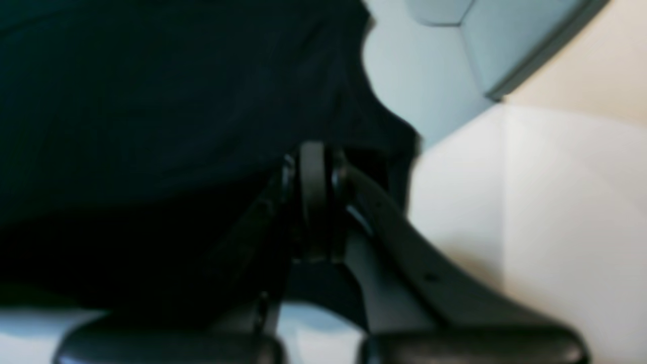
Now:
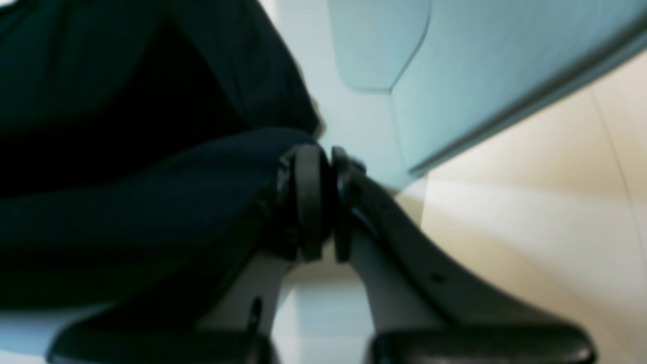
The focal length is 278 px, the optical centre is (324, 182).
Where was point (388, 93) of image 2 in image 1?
[457, 27]
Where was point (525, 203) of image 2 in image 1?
[609, 131]
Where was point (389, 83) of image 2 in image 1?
[459, 17]
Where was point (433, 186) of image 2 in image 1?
[511, 112]
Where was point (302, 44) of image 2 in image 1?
out of view
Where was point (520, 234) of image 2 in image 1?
[609, 160]
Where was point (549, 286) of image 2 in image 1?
out of view
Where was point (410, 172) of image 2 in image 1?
[486, 96]
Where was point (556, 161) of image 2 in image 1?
[636, 93]
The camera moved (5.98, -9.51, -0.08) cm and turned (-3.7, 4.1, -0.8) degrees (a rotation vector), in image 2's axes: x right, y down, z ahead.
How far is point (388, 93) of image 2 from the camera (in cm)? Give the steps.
Match in image 1: (457, 27)
Lens distortion: small
Corrected for the turn = (457, 27) rotated by (3.7, -4.1, 0.8) degrees = (440, 10)
Disparity in y = 10 - 93 = -83 px
Pixels from centre = 10 - 182 = -172 px
Depth = (focal length × move down - pixels from centre × move ahead) / disparity = (278 × (-9.51) - (-172) × (-0.08)) / (-83) = (-2643.78 - 13.76) / (-83) = -2657.54 / (-83) = 32.0 cm
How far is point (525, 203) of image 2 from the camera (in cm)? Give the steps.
Match in image 1: (609, 131)
Lens distortion: small
Corrected for the turn = (609, 131) rotated by (3.7, -4.1, 0.8) degrees = (575, 120)
Disparity in y = 120 - 203 = -83 px
Pixels from centre = 120 - 182 = -62 px
Depth = (focal length × move down - pixels from centre × move ahead) / disparity = (278 × (-9.51) - (-62) × (-0.08)) / (-83) = (-2643.78 - 4.96) / (-83) = -2648.74 / (-83) = 31.9 cm
